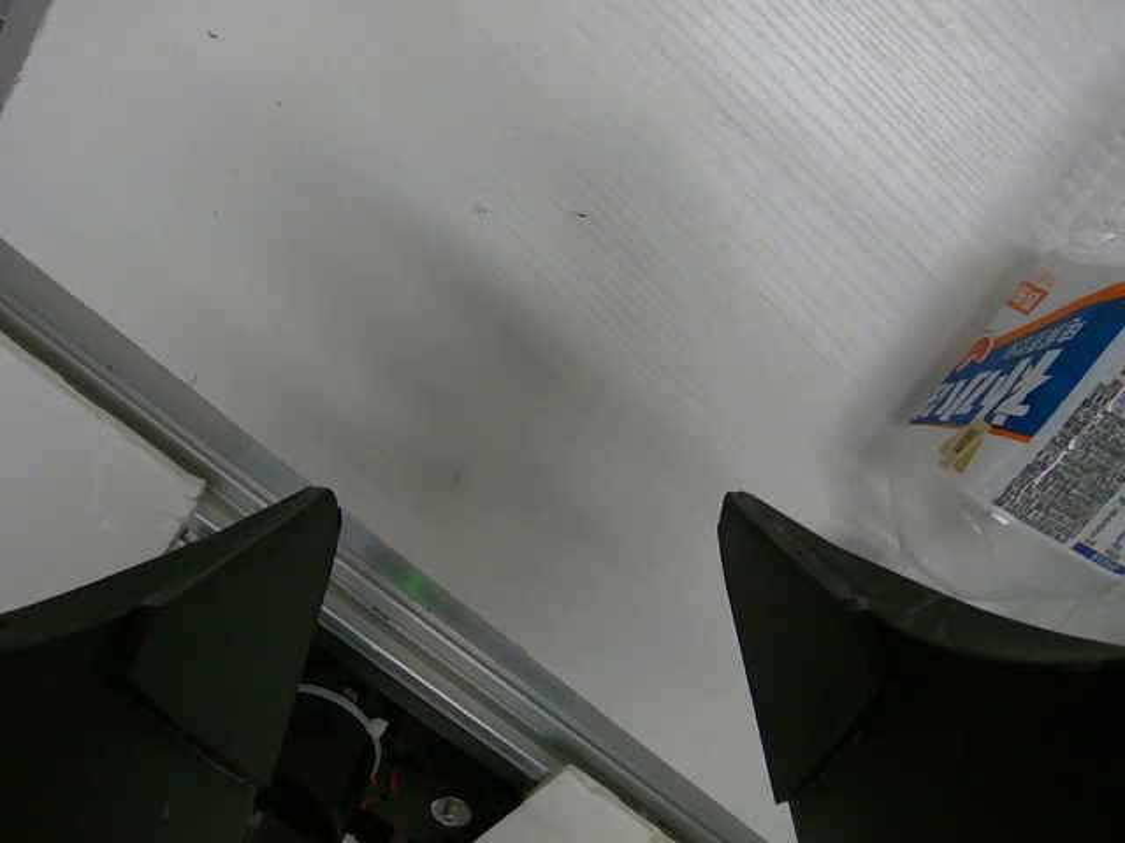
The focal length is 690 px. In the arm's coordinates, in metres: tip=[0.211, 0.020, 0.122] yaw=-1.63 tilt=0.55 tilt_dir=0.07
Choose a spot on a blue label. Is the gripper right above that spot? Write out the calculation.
Blue label: pixel (1013, 381)
Going straight down, the gripper lands at: (560, 370)
Offset right in the picture ≈ 0.135 m
Offset up in the picture ≈ 0.012 m
Picture right, in the arm's axes = (cos(yaw), sin(yaw)) = (cos(-1.63), sin(-1.63)) = (-0.059, -0.998)
Picture up, in the arm's axes = (-sin(yaw), cos(yaw)) = (0.998, -0.059)
Move = offset right × picture right + offset up × picture up = 0.135 × (-0.059, -0.998) + 0.012 × (0.998, -0.059) = (0.004, -0.135) m
Target = tip + move = (0.211, 0.020) + (0.004, -0.135) = (0.215, -0.115) m
Length of the move = √(0.004² + (-0.135)²) = 0.135 m
Lined up (within 0.02 m)? 0.135 ≥ 0.02, so no
